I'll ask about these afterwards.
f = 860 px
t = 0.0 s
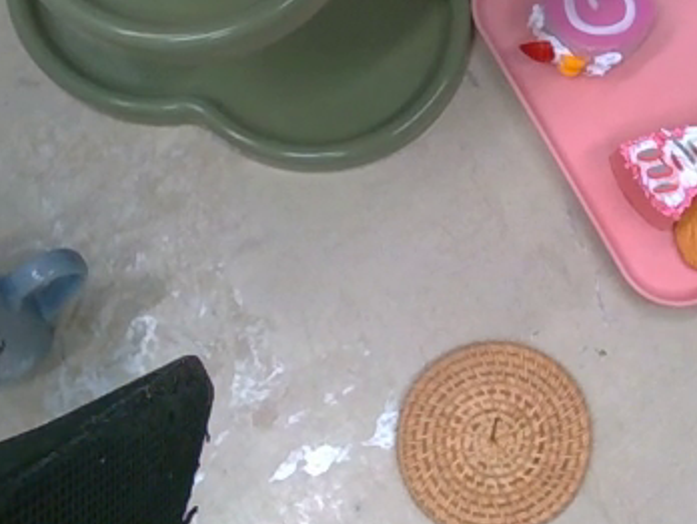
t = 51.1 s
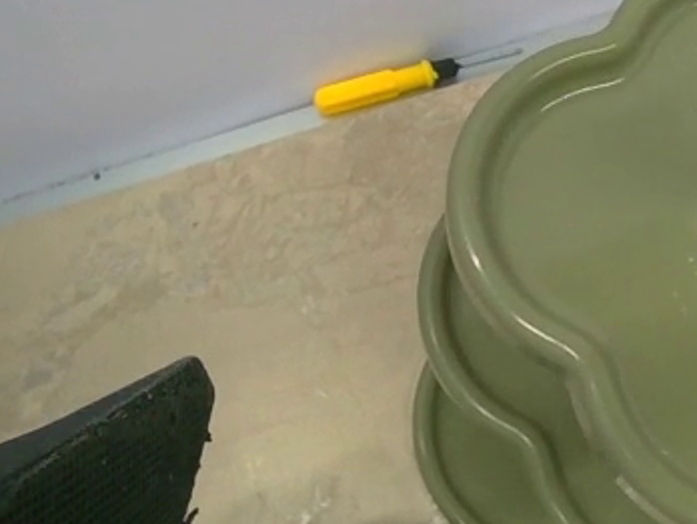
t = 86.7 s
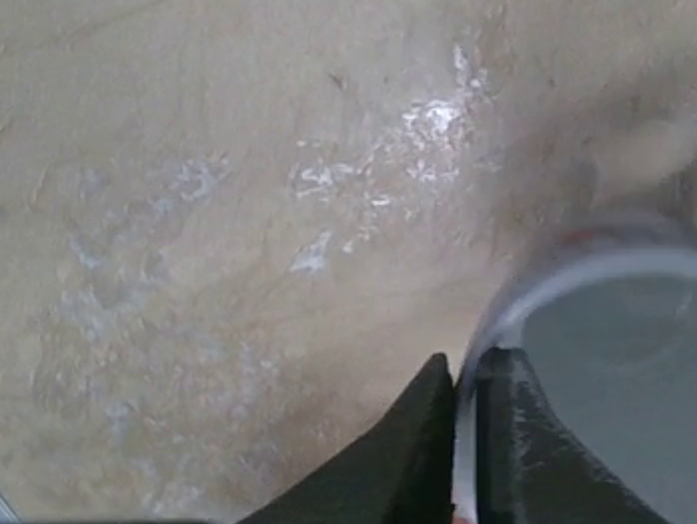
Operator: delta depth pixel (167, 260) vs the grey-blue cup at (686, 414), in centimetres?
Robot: around 9.1 cm
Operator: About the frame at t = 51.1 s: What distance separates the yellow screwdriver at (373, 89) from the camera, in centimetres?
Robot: around 58.9 cm
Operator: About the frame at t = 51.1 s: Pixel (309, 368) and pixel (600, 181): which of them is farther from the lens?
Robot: pixel (309, 368)
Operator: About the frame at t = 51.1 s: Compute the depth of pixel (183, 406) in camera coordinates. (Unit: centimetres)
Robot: around 14.2 cm
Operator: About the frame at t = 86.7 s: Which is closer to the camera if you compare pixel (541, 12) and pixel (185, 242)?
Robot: pixel (541, 12)
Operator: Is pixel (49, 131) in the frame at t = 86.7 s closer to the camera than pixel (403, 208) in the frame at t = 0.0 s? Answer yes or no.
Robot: yes
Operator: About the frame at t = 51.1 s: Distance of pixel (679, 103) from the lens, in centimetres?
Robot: around 27.9 cm
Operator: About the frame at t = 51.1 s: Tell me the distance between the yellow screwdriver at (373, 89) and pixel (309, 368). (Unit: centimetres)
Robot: around 19.4 cm
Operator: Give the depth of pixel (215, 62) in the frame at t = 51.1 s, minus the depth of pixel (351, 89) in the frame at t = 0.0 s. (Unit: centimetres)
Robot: 8.4 cm
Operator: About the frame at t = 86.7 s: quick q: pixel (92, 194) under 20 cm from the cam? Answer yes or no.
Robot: no
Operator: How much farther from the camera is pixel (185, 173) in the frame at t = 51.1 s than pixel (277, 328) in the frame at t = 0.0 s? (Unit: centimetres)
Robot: 12.4 cm
